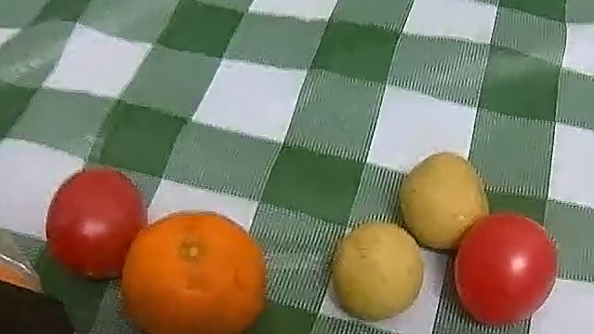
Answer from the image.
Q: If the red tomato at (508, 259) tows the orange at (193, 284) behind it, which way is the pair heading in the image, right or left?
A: Right.
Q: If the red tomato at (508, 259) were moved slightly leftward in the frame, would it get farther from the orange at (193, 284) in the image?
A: No.
